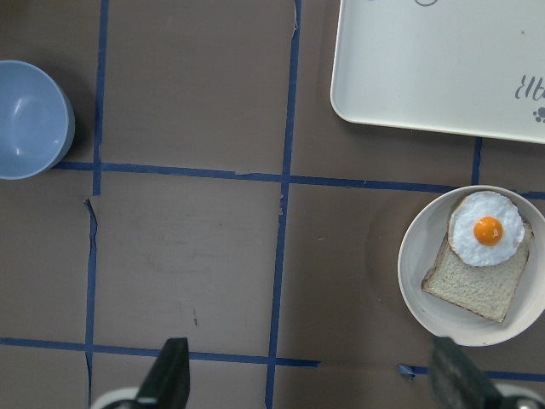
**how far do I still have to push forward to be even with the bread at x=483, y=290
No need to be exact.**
~32 centimetres

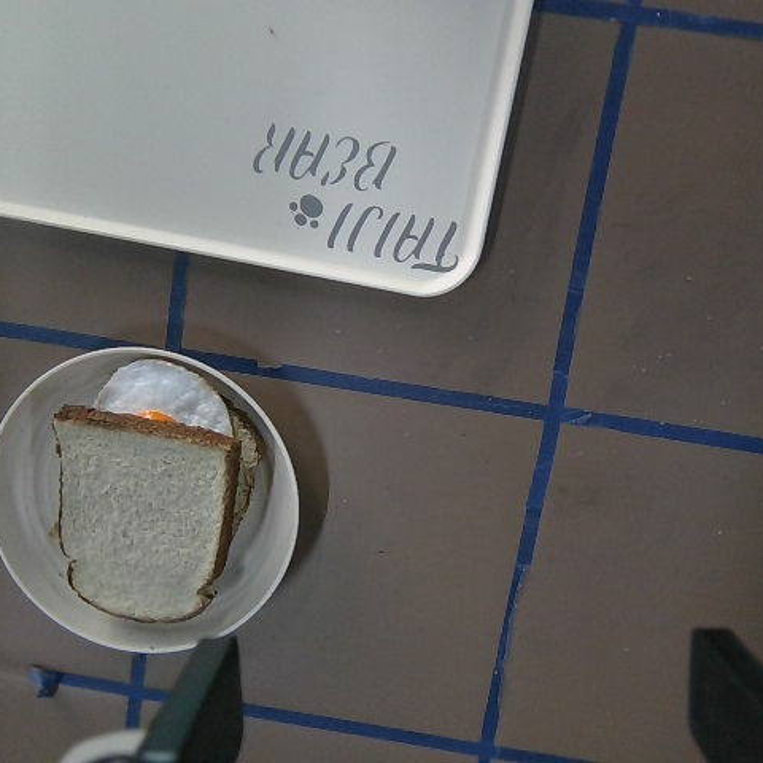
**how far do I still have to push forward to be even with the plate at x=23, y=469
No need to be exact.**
~31 centimetres

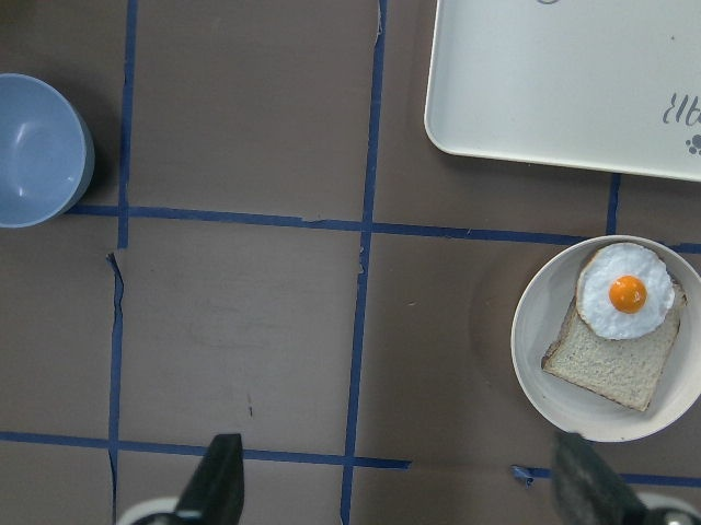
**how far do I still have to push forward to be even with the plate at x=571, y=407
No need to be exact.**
~33 centimetres

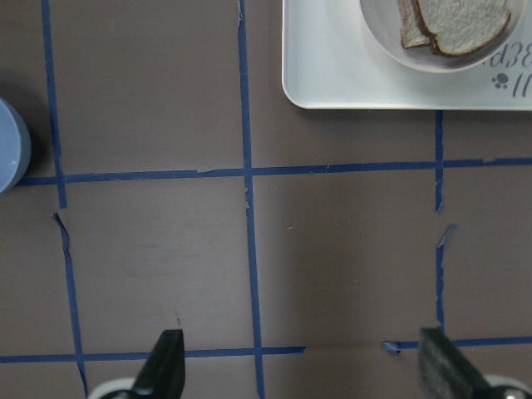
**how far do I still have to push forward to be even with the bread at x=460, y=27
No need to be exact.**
~30 centimetres

